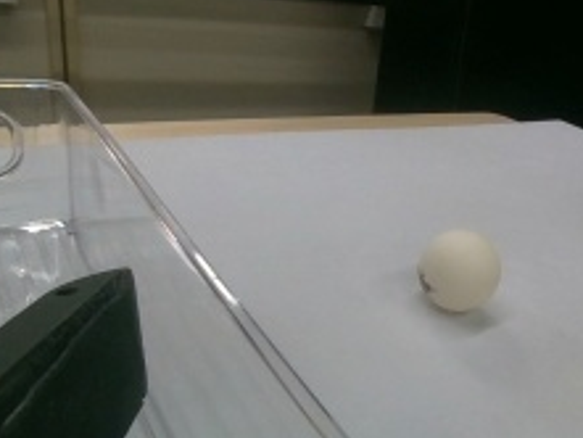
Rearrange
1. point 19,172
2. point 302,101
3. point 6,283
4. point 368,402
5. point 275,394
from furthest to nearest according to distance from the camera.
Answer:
point 302,101 > point 19,172 > point 6,283 > point 368,402 > point 275,394

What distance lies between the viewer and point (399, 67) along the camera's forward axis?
149.9cm

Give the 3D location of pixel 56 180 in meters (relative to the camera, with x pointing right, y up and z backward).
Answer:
(-0.115, 0.018, -0.298)

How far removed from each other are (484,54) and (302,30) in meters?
0.572

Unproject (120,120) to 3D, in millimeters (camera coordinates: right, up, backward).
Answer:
(-440, 254, -1562)

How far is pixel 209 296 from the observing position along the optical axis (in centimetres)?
14.6

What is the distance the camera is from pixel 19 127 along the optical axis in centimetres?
28.3

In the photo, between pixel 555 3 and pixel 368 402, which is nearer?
pixel 368 402

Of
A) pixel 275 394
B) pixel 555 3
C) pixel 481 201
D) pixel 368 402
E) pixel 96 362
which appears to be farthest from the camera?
pixel 555 3

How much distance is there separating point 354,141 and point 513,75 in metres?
0.945

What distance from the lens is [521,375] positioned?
0.236 m

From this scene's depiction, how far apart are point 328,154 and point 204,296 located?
12.81 inches

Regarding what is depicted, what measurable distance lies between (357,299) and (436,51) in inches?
51.22

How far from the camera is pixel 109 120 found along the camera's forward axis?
5.086 ft

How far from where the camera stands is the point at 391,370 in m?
0.232

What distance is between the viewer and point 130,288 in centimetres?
8.4

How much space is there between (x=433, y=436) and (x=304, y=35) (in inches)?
65.08

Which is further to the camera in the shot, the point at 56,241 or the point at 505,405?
the point at 56,241

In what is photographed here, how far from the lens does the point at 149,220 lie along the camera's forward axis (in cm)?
18.5

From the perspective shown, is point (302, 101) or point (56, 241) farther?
point (302, 101)

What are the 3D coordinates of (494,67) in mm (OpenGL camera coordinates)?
(486, 362, -1344)

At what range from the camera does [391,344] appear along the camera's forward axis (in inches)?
9.74

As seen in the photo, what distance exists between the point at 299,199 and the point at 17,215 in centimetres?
16.2
